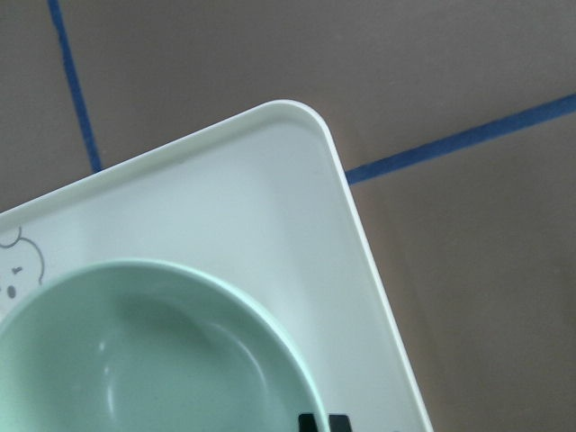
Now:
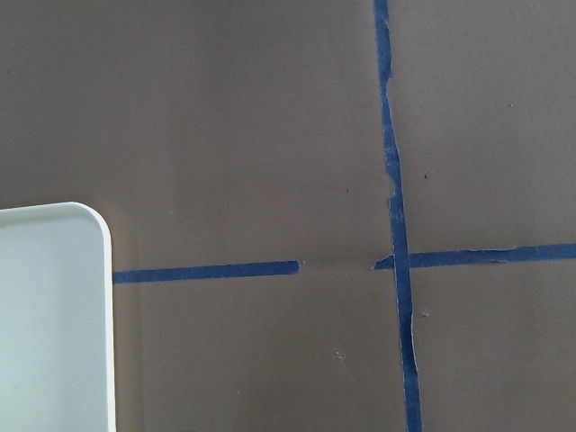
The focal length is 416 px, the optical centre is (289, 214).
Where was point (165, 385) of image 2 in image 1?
[446, 288]
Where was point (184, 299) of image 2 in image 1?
[443, 179]
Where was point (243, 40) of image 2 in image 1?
out of view
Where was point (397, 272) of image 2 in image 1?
out of view
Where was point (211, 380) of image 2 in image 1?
[507, 266]
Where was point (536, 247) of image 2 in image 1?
out of view
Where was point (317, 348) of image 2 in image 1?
out of view
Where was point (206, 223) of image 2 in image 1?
[447, 81]
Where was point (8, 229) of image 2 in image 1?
[193, 164]
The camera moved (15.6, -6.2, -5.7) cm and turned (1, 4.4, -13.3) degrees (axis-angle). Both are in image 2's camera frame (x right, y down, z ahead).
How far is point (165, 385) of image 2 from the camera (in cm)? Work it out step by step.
Match in image 1: (446, 288)
Lens distortion: small
Corrected for the turn = (446, 288) rotated by (-1, -4.4, 13.3) degrees = (390, 323)
Disparity in x = 390 - 165 = 225 px
Pixels from centre = 390 - 289 = 101 px
Depth = (focal length · move right - pixels from centre · move ahead) / disparity = (416 · 15.6 - 101 · (-5.7)) / 225 = (6489.6 - (-575.7)) / 225 = 7065.3 / 225 = 31.4 cm
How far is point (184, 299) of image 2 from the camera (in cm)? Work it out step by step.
Match in image 1: (443, 179)
Lens distortion: small
Corrected for the turn = (443, 179) rotated by (-1, -4.4, 13.3) degrees = (411, 219)
Disparity in x = 411 - 184 = 227 px
Pixels from centre = 411 - 289 = 122 px
Depth = (focal length · move right - pixels from centre · move ahead) / disparity = (416 · 15.6 - 122 · (-5.7)) / 227 = (6489.6 - (-695.4)) / 227 = 7185 / 227 = 31.7 cm
